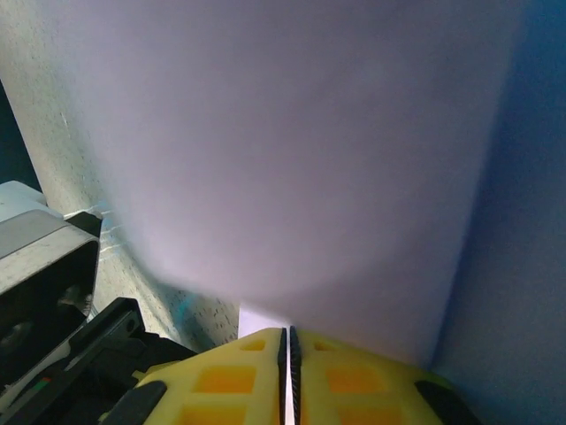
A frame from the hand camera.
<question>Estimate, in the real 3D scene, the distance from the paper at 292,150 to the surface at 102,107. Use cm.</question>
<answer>Somewhere around 13.4 centimetres.</answer>
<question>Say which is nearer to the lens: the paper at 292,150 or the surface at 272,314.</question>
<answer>The paper at 292,150 is in front.</answer>
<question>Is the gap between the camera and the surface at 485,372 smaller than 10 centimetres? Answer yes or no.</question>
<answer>yes</answer>
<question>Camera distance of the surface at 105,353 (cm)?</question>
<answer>14.1 centimetres.</answer>
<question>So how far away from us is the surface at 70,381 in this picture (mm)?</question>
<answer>Depth: 129 millimetres.</answer>
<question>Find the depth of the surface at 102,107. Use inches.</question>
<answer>I'd estimate 6.5 inches.</answer>
